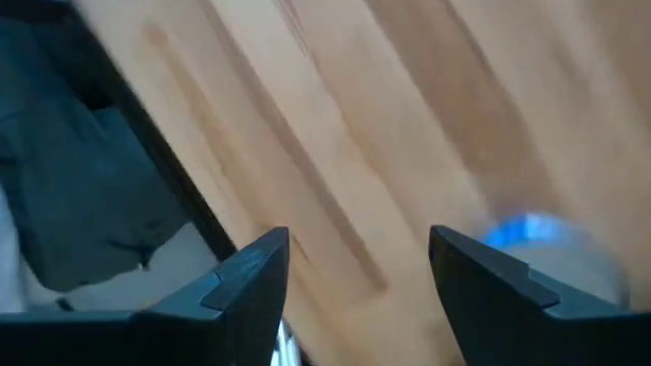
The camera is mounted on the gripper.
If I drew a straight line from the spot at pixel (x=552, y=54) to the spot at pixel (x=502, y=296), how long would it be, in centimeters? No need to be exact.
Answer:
19 cm
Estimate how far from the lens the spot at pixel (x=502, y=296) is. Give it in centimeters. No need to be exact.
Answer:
7 cm
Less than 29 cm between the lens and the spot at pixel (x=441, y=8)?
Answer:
yes
